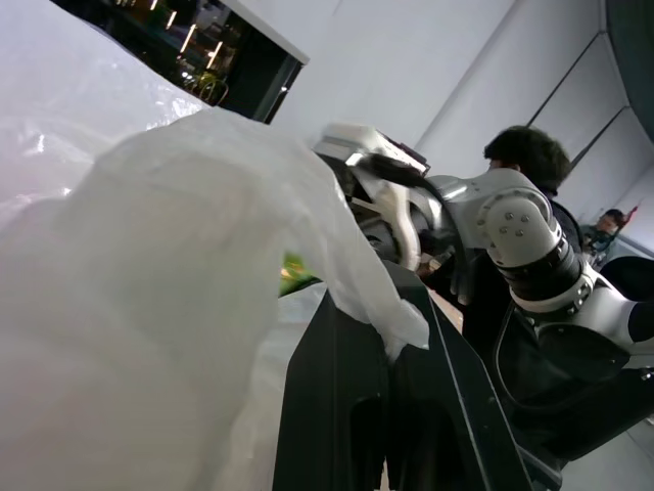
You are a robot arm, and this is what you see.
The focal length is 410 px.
(1) Along the viewing direction, how far away is the person near 526,158?
Options: 2175 mm | 951 mm | 1438 mm | 3289 mm
Solution: 951 mm
(2) How far away does the surface at 572,345 sit from the point where this was shot?
Options: 321 mm | 213 mm
Solution: 321 mm
(3) What is the distance between the camera and the surface at 417,370?
Options: 40 mm | 18 mm | 61 mm | 27 mm
Solution: 61 mm
(4) What's the length of the vector from the person near 526,158 to the surface at 323,262?
Options: 1776 mm | 1019 mm
Solution: 1019 mm
(5) Distance of the surface at 339,374 from the lens?
Options: 132 mm | 89 mm | 60 mm | 195 mm
Solution: 60 mm
(6) What is the depth value of the surface at 373,225?
Options: 363 mm | 570 mm | 231 mm | 148 mm
Solution: 231 mm
(7) Determine whether the surface at 378,279 or the surface at 515,267 is closer to the camera.
Options: the surface at 515,267 | the surface at 378,279
Solution: the surface at 378,279
